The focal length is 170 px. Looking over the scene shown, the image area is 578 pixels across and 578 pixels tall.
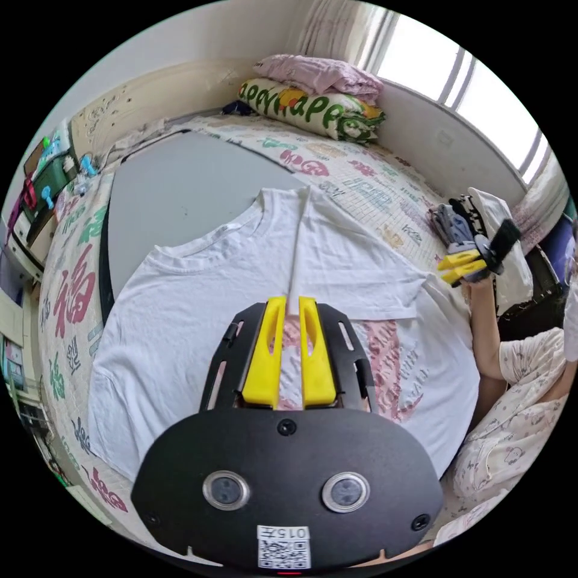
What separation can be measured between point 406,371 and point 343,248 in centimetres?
31.9

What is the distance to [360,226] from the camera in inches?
16.35

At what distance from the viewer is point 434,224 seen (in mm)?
592

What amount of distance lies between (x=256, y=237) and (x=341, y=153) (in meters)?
0.94

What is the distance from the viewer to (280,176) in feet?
1.64

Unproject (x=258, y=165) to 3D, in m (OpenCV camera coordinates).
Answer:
(-0.121, -0.487, 0.521)

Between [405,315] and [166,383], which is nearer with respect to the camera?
[166,383]

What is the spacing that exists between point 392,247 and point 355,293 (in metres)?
0.26

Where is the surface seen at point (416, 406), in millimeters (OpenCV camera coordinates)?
(276, 242, 260)

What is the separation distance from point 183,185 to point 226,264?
39.9 centimetres

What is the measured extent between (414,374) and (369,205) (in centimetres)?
57.4

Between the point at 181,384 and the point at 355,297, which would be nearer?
the point at 181,384

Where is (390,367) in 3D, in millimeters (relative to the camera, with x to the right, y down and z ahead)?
(204, 147, 294)

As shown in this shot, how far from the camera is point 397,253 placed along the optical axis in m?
0.43

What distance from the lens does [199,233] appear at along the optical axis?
1.181 ft

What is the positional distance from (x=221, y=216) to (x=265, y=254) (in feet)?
0.56

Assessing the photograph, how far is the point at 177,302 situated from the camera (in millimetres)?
290

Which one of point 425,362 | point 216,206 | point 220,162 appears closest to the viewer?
point 425,362

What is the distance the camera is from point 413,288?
38.0 cm

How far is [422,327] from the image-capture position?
1.105 ft

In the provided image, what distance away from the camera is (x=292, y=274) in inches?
13.67

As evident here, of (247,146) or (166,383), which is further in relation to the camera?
(247,146)

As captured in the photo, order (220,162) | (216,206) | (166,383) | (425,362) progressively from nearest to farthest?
(166,383) → (425,362) → (216,206) → (220,162)
